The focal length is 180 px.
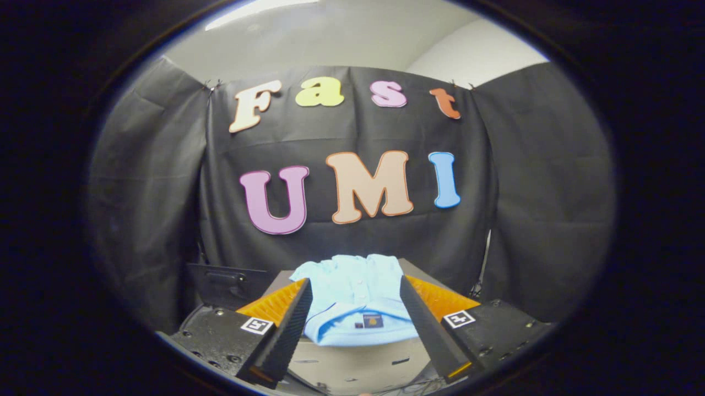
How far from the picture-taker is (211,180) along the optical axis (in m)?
0.622

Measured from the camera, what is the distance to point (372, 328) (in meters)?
0.185

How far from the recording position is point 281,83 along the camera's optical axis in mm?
660

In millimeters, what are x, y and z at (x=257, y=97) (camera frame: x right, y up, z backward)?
(-506, 629, -647)

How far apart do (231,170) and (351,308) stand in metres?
0.777

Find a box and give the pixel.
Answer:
[357, 363]

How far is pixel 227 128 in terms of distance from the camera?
0.625m

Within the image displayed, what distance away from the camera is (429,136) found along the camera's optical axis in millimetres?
765

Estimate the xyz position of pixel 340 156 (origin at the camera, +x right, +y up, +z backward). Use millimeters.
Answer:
(-69, 225, -698)

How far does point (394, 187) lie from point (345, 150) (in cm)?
26.3

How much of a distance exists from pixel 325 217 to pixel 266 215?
25.1 cm

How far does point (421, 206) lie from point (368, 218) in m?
0.245

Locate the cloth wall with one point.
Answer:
(523, 192)

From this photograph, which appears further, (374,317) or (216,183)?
(216,183)

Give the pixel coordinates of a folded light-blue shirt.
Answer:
(354, 300)

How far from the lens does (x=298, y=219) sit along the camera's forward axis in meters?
0.691

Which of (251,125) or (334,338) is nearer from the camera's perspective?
(334,338)

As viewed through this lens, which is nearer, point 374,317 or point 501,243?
point 374,317

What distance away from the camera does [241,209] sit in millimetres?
670

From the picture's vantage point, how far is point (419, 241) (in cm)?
76.4
